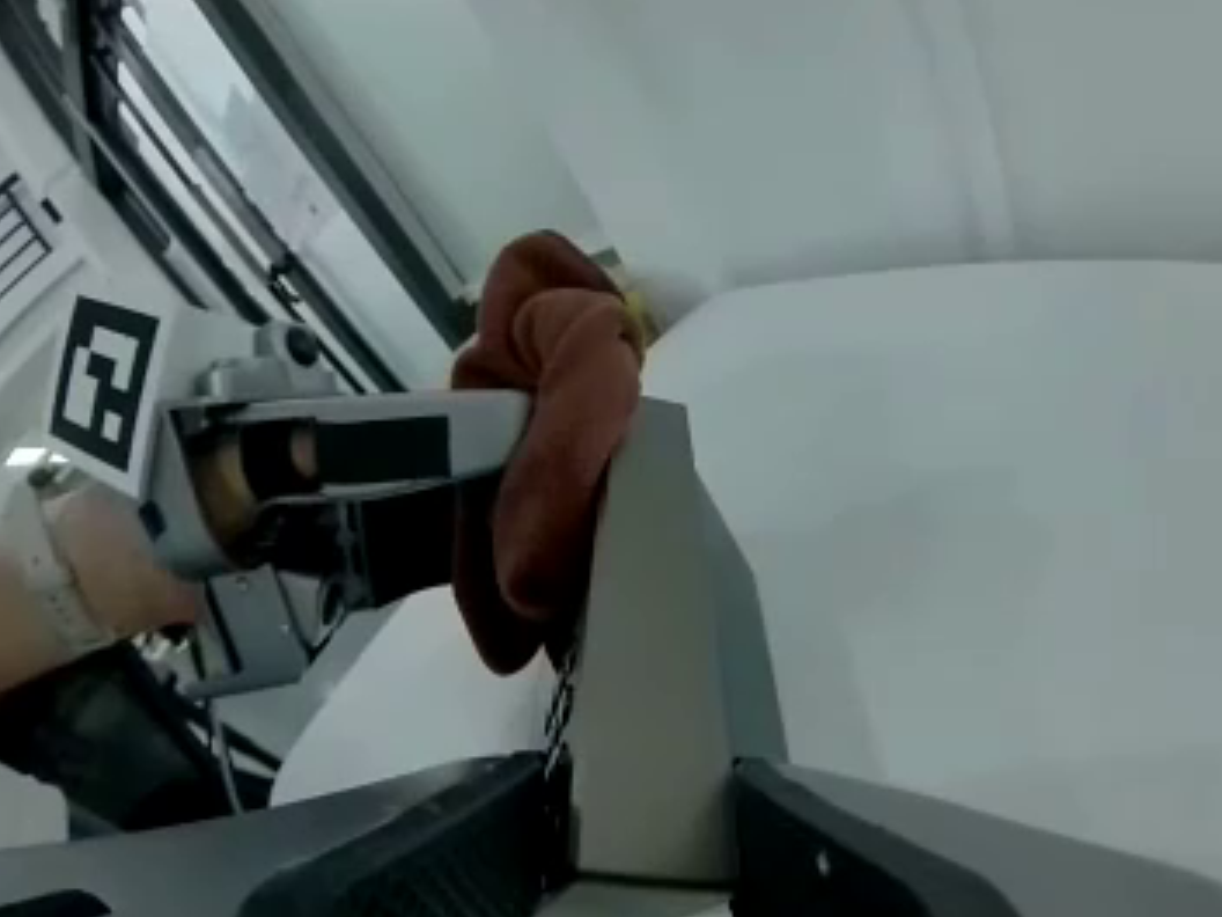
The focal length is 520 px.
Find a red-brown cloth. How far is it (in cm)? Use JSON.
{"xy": [560, 338], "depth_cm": 16.0}
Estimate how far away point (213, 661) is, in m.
0.168
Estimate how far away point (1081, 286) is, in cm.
26.6
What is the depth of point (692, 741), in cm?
9.5
